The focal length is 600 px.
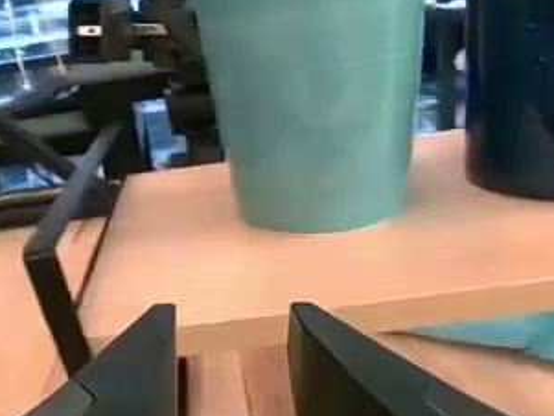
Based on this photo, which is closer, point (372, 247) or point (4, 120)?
point (372, 247)

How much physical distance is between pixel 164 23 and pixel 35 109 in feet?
2.31

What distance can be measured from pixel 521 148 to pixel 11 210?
0.68 m

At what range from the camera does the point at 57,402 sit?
2.54 inches

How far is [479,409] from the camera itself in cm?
7.0

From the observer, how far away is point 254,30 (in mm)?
221

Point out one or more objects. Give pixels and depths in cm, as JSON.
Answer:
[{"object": "teal mug", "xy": [306, 69], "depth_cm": 22.4}]

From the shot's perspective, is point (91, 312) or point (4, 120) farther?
point (4, 120)

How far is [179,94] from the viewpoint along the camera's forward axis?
2.315 feet

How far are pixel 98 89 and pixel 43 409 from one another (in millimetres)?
1035

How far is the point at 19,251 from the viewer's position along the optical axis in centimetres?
66.2

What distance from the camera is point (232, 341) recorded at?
197 mm

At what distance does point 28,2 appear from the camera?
3252 millimetres

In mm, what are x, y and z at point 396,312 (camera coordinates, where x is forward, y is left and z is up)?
(202, -38, -34)

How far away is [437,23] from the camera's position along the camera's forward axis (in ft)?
8.88

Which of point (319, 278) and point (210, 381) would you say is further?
point (210, 381)

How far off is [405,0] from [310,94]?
1.89 inches

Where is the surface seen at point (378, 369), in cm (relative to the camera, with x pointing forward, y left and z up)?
(7.9, -1.3, -2.1)
